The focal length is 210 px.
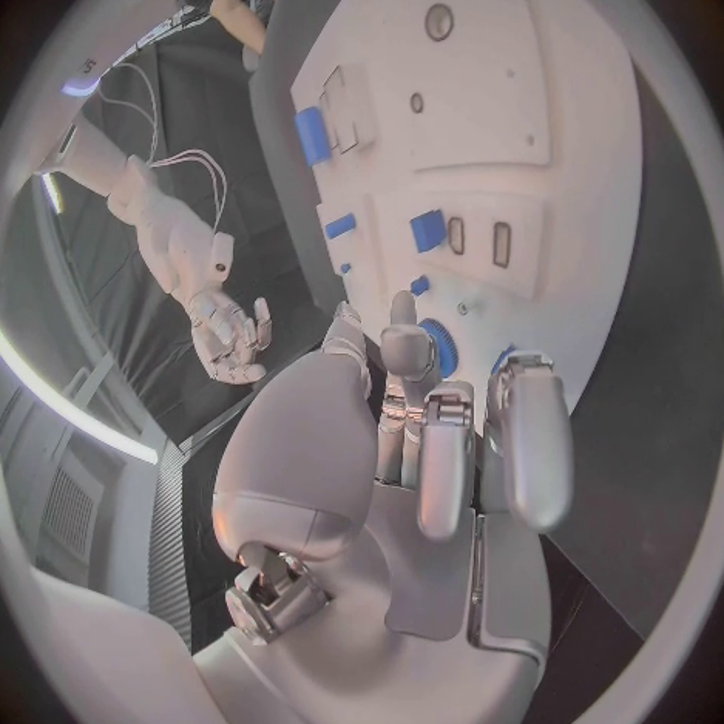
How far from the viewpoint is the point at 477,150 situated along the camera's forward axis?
0.301 ft

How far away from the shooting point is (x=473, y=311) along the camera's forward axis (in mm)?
165

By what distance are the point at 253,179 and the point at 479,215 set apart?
1.088 metres

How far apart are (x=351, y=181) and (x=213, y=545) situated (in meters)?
1.169

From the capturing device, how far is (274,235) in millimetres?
934

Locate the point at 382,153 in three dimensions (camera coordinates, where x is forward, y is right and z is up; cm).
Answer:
(16.4, 1.9, 16.2)

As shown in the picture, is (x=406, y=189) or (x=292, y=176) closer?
(x=406, y=189)

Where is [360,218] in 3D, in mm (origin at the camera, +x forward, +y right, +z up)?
(231, -2, 139)

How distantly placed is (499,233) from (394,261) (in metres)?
0.136

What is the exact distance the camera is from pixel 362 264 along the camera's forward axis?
0.926ft

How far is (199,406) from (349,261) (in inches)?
50.90

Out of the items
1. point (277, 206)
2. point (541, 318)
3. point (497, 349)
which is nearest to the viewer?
point (541, 318)

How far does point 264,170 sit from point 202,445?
1.316 meters

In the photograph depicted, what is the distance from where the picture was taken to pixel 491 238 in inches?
4.49

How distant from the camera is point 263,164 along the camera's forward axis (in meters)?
0.766

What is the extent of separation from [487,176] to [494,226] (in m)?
0.027

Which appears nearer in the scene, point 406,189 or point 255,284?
point 406,189

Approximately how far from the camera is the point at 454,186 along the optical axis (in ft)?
0.407

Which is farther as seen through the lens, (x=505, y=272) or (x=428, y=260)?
(x=428, y=260)

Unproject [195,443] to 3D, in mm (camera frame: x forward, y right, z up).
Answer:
(1111, -1127, -439)

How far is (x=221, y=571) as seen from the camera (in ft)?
1.949

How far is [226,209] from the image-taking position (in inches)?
30.63

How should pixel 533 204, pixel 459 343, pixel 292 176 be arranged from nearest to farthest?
1. pixel 533 204
2. pixel 459 343
3. pixel 292 176
